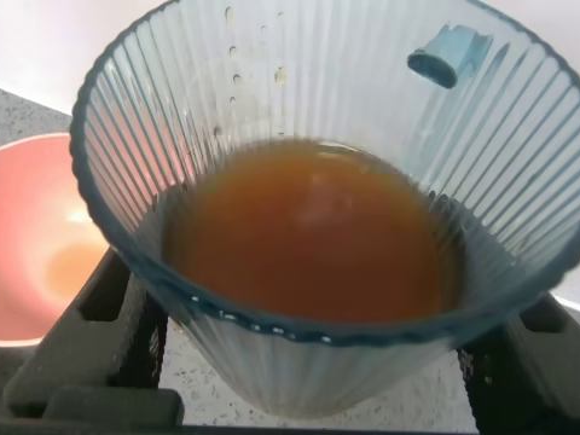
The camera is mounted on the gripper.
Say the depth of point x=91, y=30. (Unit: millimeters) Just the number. 292
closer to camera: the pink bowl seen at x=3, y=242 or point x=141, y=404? point x=141, y=404
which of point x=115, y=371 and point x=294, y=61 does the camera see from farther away point x=294, y=61
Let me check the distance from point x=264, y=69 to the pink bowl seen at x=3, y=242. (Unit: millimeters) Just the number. 248
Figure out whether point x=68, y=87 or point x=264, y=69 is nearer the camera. point x=264, y=69
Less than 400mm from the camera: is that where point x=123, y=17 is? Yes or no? Yes
